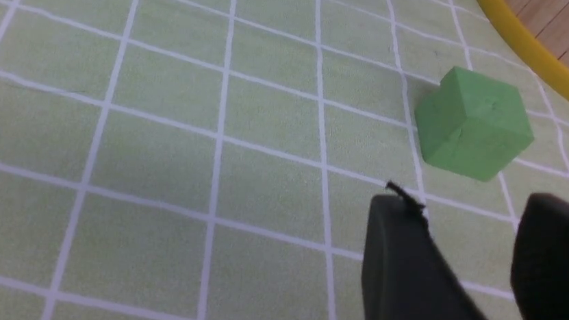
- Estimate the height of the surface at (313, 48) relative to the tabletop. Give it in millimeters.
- 0 mm
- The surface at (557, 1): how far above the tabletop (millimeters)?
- 39 mm
